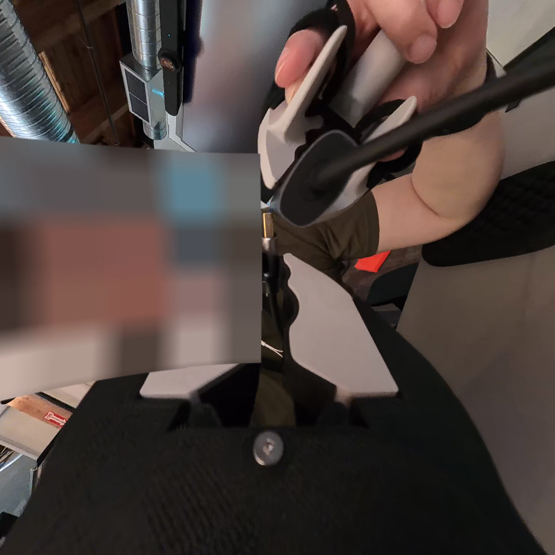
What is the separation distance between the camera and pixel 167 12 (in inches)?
49.03

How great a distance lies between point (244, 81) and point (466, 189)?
1645 millimetres

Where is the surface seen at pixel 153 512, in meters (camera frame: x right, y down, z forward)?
(-0.020, 0.038, 0.043)

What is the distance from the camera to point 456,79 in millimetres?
169

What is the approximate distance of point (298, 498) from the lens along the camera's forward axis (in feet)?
0.148

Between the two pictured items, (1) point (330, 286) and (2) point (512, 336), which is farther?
(2) point (512, 336)

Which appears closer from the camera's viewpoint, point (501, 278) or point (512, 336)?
point (512, 336)

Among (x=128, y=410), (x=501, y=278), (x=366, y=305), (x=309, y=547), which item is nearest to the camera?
(x=309, y=547)

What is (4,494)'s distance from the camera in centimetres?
332.7

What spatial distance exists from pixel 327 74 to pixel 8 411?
537.9cm

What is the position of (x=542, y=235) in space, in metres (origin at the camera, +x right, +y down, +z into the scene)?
(0.271, -0.043, 0.269)

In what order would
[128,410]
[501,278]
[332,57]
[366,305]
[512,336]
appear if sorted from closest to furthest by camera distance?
[128,410]
[366,305]
[332,57]
[512,336]
[501,278]

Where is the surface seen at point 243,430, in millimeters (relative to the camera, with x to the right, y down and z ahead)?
(-7, 31, 54)

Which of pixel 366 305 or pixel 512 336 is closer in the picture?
pixel 366 305

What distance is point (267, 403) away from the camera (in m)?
0.379

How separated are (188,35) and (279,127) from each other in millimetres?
1907

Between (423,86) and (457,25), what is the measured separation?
33mm

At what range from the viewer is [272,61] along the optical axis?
1.310m

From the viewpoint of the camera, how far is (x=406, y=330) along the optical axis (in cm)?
36.7

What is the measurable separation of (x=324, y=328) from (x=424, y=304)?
341 millimetres

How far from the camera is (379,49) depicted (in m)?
0.137

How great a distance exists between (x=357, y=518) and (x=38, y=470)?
5.288 ft

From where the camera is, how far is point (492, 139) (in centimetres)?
24.5
